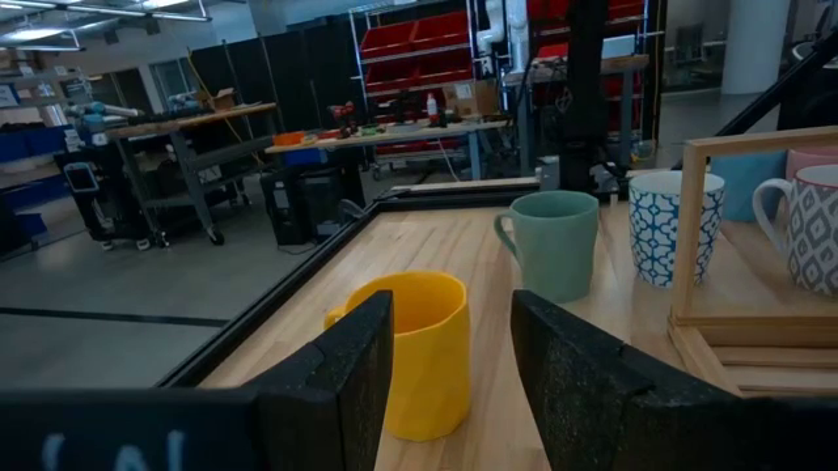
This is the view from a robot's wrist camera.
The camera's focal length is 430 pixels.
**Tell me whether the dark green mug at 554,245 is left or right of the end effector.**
right

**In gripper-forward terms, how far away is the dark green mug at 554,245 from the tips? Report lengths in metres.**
approximately 0.291 m

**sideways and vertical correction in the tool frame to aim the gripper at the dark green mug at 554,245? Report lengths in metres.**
right 0.118 m and down 0.091 m

